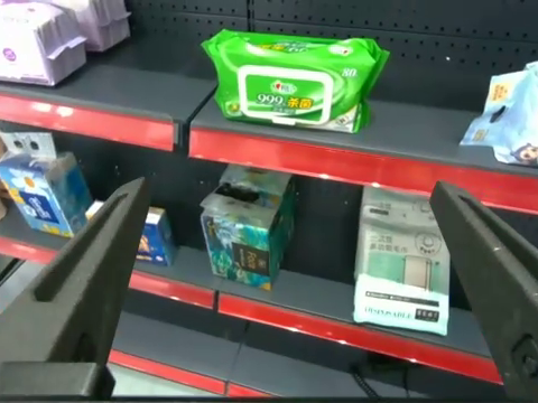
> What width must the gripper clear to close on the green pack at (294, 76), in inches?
4.3 inches
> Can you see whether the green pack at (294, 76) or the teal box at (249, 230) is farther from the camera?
The teal box
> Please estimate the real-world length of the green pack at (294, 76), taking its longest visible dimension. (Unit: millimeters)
189 millimeters
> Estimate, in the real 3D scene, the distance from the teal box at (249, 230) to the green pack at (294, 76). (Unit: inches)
11.6 inches
